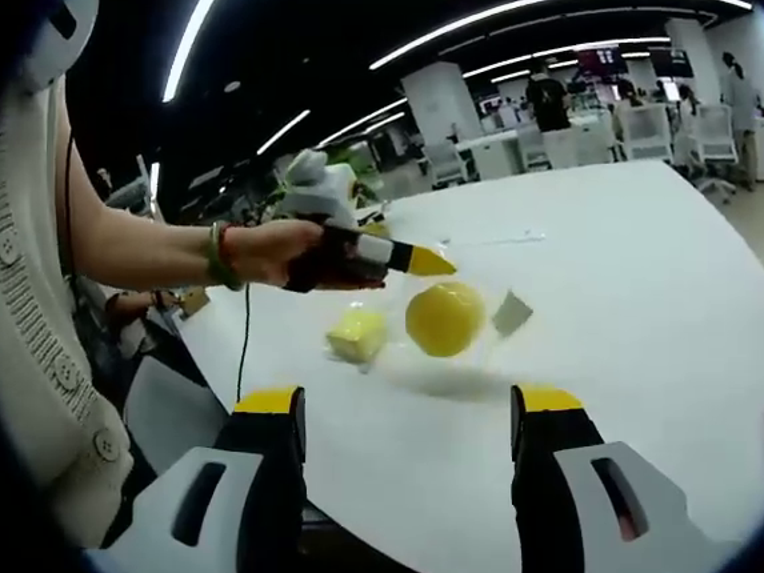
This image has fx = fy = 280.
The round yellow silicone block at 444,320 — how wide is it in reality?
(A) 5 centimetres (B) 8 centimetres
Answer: (B)
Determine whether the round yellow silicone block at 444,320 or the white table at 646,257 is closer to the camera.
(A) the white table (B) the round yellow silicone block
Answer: (B)
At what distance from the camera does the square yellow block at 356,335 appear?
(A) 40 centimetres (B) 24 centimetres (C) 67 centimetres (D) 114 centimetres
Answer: (A)
